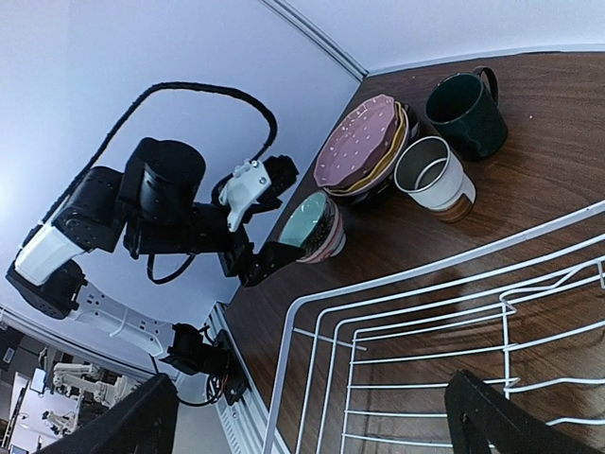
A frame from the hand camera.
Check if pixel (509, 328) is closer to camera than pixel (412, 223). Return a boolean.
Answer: true
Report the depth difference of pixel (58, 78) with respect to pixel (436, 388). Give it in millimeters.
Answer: 218mm more distance.
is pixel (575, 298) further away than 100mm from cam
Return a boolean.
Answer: true
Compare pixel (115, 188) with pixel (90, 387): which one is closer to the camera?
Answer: Pixel (115, 188) is closer.
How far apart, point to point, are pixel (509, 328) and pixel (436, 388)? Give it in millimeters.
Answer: 97mm or so.
